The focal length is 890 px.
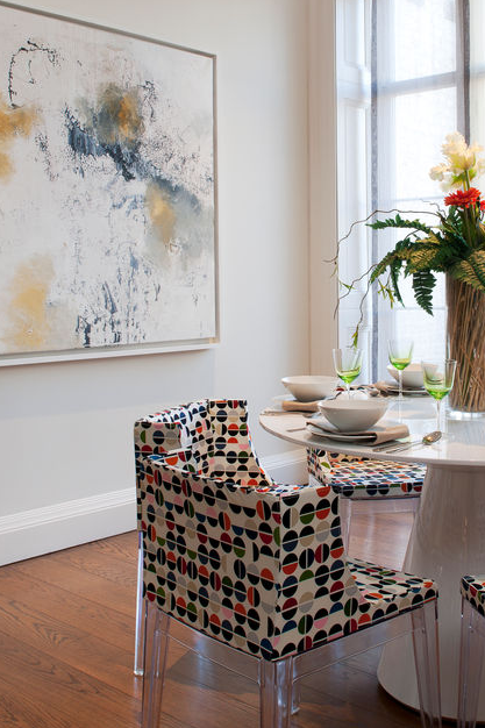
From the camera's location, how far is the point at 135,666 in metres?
2.56

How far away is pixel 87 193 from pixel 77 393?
2.73 feet

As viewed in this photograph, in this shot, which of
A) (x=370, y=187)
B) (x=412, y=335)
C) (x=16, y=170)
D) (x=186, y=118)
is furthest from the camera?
(x=370, y=187)

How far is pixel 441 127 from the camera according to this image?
4663mm

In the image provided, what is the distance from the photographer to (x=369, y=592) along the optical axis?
6.08 ft

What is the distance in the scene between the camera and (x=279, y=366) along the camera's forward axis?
4762 mm

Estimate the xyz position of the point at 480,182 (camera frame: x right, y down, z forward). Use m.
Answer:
(1.22, -0.93, 4.50)

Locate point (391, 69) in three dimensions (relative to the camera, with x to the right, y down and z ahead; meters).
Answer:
(0.82, -1.62, 4.83)

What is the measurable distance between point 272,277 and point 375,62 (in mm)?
1361

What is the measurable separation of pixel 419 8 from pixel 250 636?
13.0 feet

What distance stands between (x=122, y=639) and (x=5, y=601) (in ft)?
1.84

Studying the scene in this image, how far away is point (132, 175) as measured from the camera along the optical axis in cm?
387

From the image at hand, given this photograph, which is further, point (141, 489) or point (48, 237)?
point (48, 237)

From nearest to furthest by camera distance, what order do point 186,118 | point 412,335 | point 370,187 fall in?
point 412,335 < point 186,118 < point 370,187

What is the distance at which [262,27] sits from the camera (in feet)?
15.0

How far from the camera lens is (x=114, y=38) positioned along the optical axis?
380 centimetres

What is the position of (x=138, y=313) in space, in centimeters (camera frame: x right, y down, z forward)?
(-45, -22, 394)

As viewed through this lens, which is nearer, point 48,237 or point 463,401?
point 463,401

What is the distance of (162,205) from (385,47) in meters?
1.76

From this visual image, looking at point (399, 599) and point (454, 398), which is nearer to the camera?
point (399, 599)

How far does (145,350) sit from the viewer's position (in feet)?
13.1

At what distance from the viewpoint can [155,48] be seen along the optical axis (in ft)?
13.0

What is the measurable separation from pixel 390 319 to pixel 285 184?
265cm
